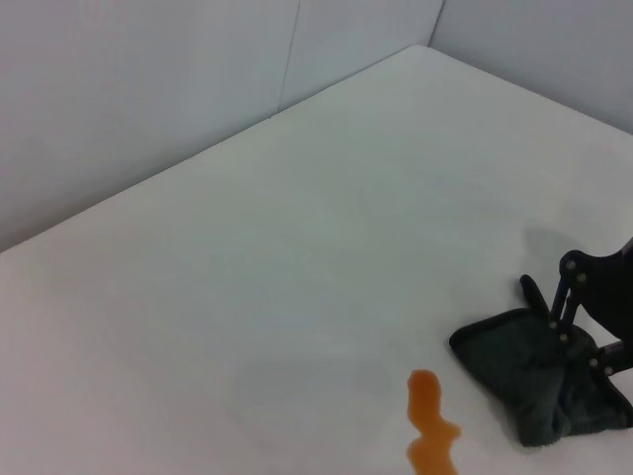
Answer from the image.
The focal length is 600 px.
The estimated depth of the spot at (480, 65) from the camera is 91.0 centimetres.
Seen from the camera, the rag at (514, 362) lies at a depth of 42.2 centimetres.
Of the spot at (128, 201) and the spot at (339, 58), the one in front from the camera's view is the spot at (128, 201).
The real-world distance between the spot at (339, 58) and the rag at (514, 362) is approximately 43.1 centimetres.
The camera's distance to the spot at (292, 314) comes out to 43.5 centimetres.
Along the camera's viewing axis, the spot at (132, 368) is 37.2 centimetres out.
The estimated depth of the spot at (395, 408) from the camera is 39.1 centimetres.
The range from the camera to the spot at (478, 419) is 39.9 centimetres.
